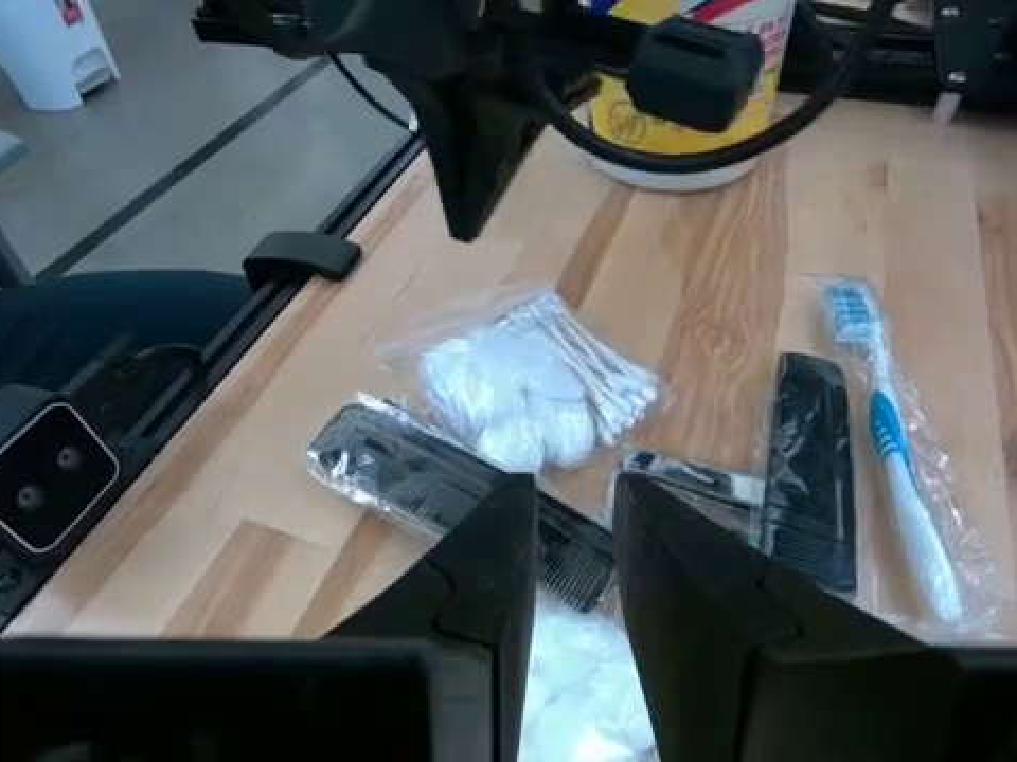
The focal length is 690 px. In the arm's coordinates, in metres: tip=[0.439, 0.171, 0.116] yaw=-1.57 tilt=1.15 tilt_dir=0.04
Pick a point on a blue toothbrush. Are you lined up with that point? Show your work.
Blue toothbrush: at (893, 477)
Going straight down, the gripper lands at: (580, 728)
Offset right in the picture: about 0.116 m
Offset up in the picture: about 0.086 m
Picture right, in the arm's axes = (cos(yaw), sin(yaw)) = (cos(-1.57), sin(-1.57)) = (0.001, -1.000)
Picture up, in the arm's axes = (-sin(yaw), cos(yaw)) = (1.000, 0.001)
Move = offset right * picture right + offset up * picture up = 0.116 * (0.001, -1.000) + 0.086 * (1.000, 0.001) = (0.086, -0.116) m
New position = tip + move = (0.439, 0.171) + (0.086, -0.116) = (0.525, 0.055) m
Distance to move = sqrt(0.086^2 + (-0.116)^2) = 0.144 m
Lined up (within 0.02 m)? 0.144 >= 0.02, so no
